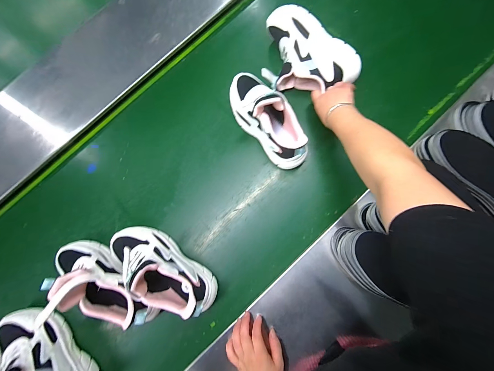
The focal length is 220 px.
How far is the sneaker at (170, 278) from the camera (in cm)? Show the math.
Edges: (114, 233), (206, 311)
True span across the view ≈ 22.9 cm
Span in pixels = √((206 - 114)² + (311 - 233)²) = 121 px
Depth = focal length · true span / span in pixels = 220 · 22.9 / 121 = 41.6 cm
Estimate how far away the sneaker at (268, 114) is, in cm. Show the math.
Edges: (233, 78), (305, 159)
True span across the view ≈ 22.7 cm
Span in pixels = √((305 - 233)² + (159 - 78)²) = 108 px
Depth = focal length · true span / span in pixels = 220 · 22.7 / 108 = 46.2 cm
